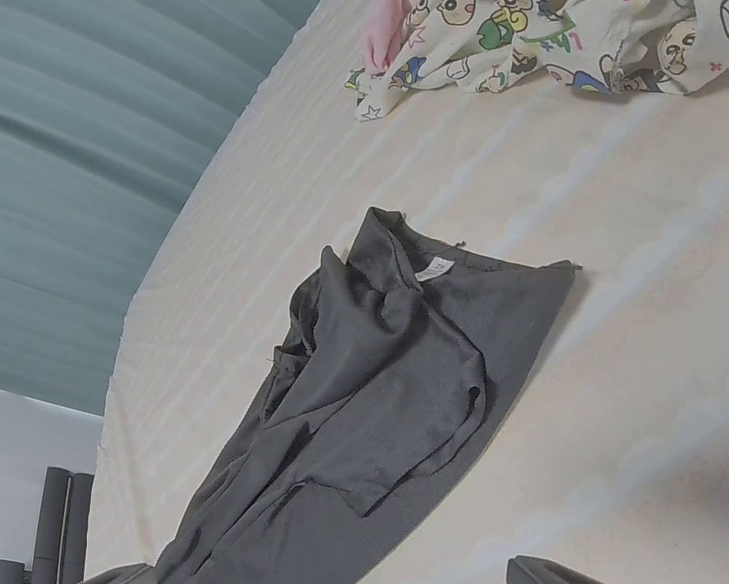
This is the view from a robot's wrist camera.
(1) Give the depth of the surface at (33, 125) relative to the camera.
Solution: ~1187 mm
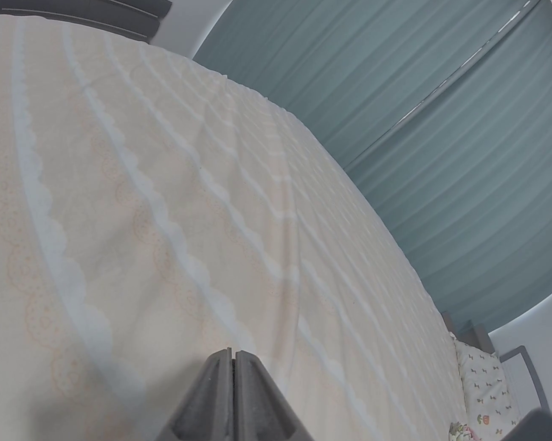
(2) Give the depth of the surface at (286, 176) relative to the camera.
Solution: ~355 mm
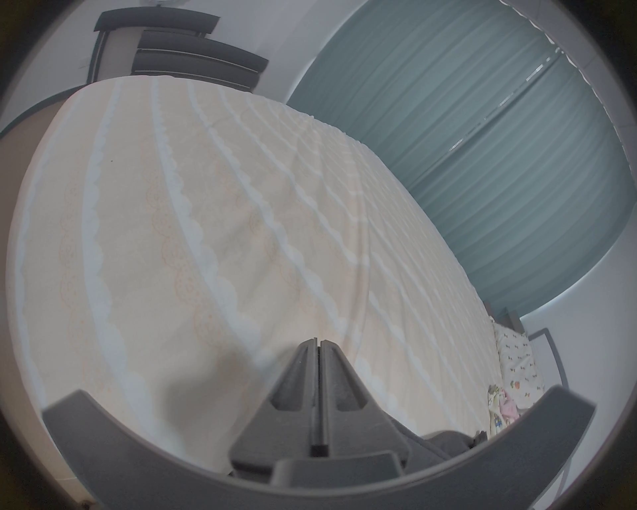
(3) Give the depth of the surface at (411, 278) relative to the camera.
Solution: ~305 mm
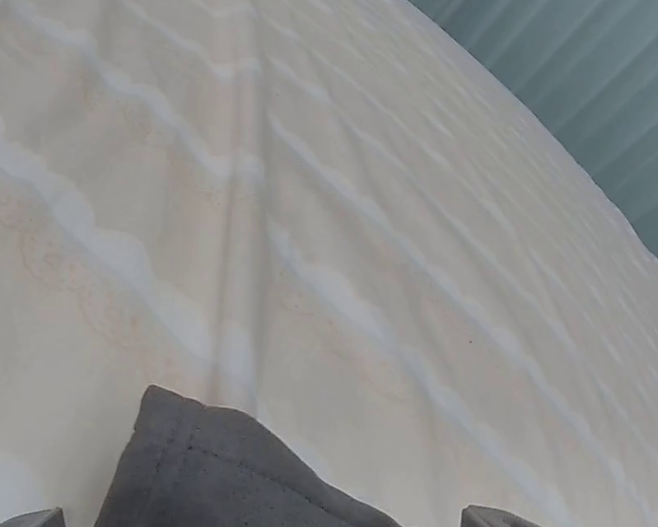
(4) Give the depth of the surface at (62, 526) relative to the camera.
Solution: ~76 mm
